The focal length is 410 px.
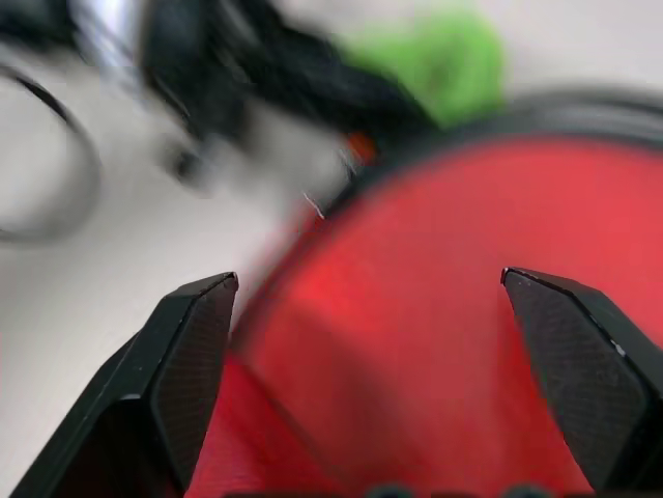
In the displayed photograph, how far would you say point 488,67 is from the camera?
0.16 meters

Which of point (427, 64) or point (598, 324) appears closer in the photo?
point (598, 324)

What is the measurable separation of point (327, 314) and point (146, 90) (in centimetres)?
10.1

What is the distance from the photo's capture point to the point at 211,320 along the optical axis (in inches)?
3.31

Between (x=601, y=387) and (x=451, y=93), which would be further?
(x=451, y=93)

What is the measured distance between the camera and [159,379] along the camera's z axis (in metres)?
0.06

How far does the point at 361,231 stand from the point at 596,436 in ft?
0.29

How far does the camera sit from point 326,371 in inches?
4.71

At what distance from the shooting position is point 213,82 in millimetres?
147

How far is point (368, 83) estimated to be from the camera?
0.15m

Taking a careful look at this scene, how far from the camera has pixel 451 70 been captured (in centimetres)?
15.9

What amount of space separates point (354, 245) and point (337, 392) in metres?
0.05

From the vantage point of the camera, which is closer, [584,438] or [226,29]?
[584,438]

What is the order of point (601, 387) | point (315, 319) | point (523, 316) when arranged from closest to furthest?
point (601, 387)
point (523, 316)
point (315, 319)

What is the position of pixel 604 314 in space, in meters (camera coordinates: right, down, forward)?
(0.049, 0.012, 0.071)

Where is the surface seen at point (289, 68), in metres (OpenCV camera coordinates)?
(-0.013, -0.066, 0.150)

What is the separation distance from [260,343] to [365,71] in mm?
102

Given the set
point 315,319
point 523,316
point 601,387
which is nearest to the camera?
point 601,387

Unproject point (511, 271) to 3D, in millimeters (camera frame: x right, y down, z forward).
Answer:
(45, 5, 99)

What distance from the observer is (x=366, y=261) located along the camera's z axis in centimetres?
13.5

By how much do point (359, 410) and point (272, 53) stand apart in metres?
0.12

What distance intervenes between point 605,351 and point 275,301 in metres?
0.09

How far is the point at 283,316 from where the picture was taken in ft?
0.43
